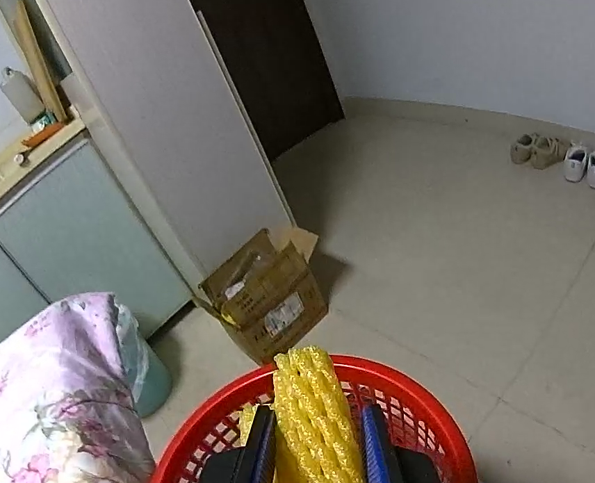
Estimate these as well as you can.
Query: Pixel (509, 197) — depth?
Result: 1383 mm
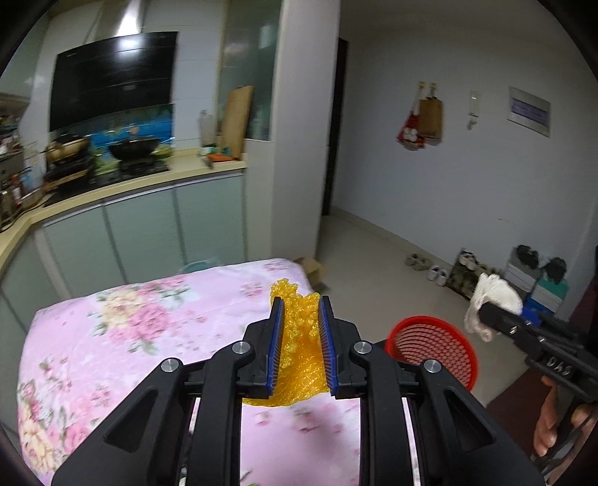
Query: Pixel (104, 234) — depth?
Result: 795 mm
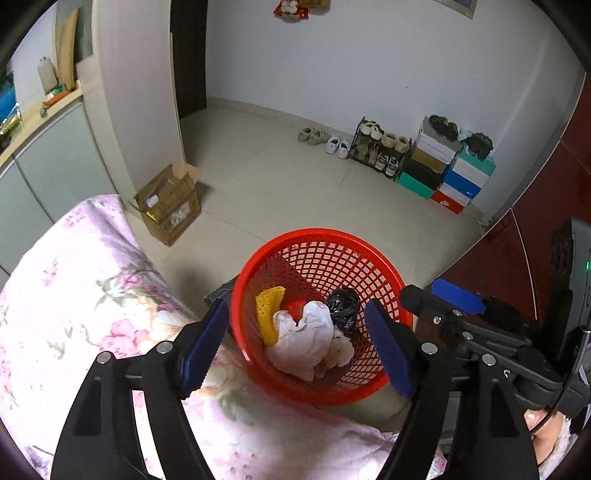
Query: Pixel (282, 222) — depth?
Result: 1153 mm
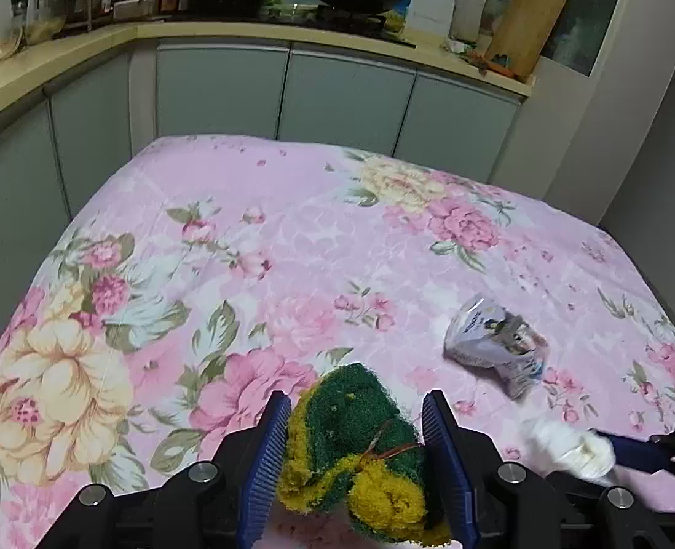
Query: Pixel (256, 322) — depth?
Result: 230 mm
